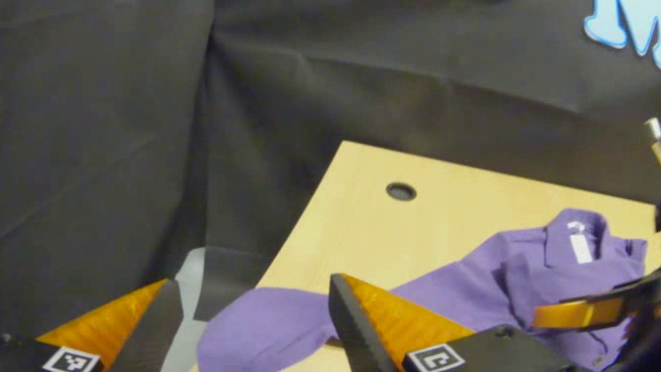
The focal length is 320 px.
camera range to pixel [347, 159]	694 mm.
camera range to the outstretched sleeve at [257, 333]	322 mm.
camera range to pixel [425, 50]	612 mm.
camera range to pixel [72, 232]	503 mm.
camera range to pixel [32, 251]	404 mm.
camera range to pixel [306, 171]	881 mm.
